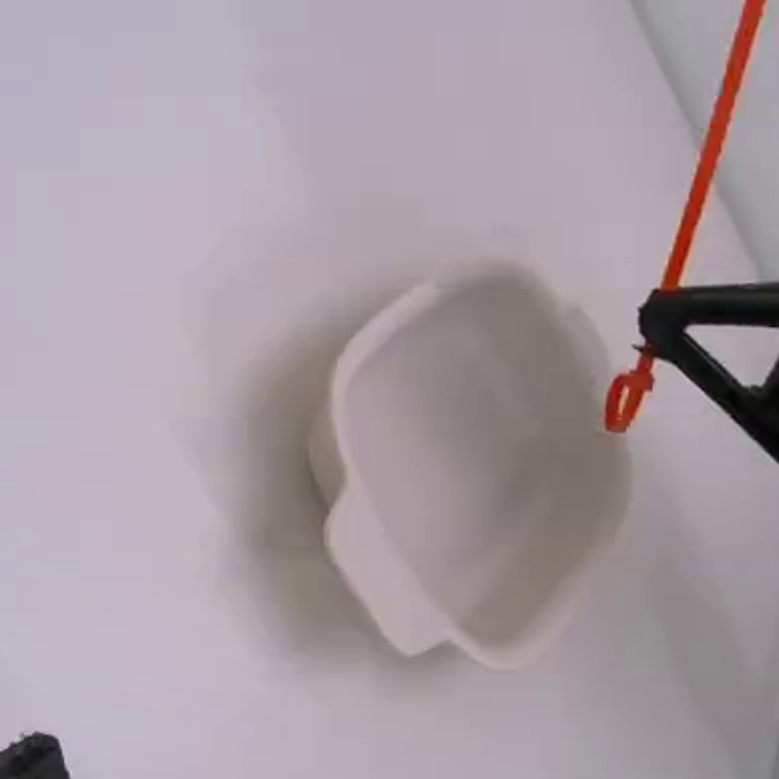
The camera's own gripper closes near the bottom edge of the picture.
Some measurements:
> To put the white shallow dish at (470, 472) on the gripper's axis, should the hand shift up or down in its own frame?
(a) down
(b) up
(a) down
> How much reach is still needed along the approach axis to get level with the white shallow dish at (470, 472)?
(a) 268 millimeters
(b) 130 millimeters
(a) 268 millimeters
